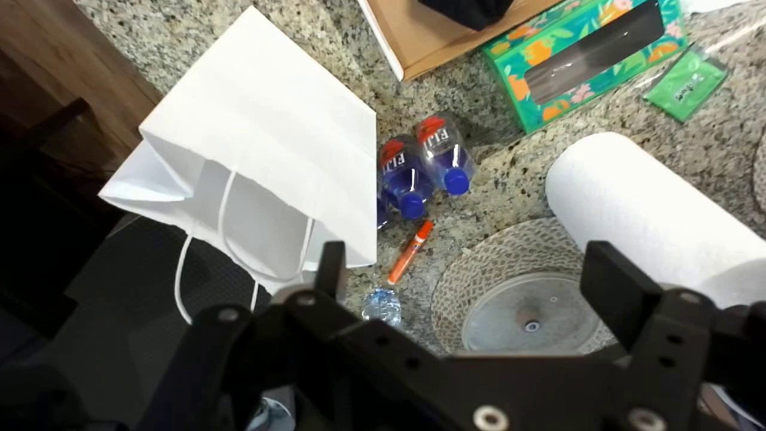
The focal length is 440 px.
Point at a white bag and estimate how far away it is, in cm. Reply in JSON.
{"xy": [256, 130], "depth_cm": 41.2}
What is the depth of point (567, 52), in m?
0.564
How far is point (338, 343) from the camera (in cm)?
9.2
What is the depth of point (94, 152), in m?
1.620
